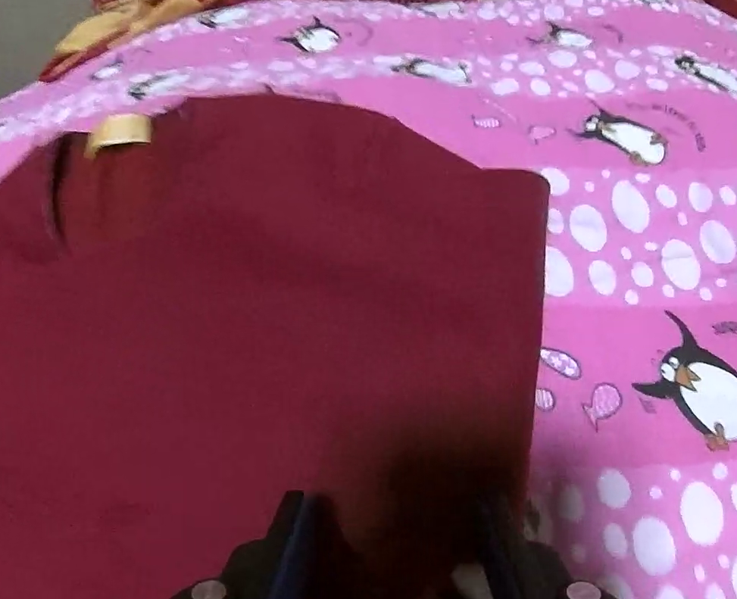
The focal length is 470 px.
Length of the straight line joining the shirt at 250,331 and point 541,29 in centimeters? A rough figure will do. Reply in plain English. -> From the shirt at 250,331 to point 541,29 it is 32 cm.
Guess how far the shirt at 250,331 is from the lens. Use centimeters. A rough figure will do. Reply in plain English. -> From the viewpoint of this photo, the shirt at 250,331 is 18 cm away.
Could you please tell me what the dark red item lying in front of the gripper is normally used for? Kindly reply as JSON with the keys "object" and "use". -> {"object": "dark red shirt", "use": "worn as clothing on the upper body"}
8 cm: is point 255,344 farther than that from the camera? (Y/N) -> Y.
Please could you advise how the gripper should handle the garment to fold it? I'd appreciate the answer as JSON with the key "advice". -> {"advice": "Pinch a single edge or corner of the fabric gently, lift it slowly, and avoid catching the bedding underneath."}
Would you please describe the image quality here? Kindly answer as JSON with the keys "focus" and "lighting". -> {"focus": "somewhat soft, with fine detail blurred", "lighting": "bright enough to see the scene, with a dark shadow near the gripper"}
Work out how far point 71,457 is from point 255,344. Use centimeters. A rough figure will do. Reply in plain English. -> The segment joining point 71,457 and point 255,344 has a length of 10 cm.
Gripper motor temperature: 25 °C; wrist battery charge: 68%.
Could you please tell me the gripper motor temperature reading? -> 25 °C
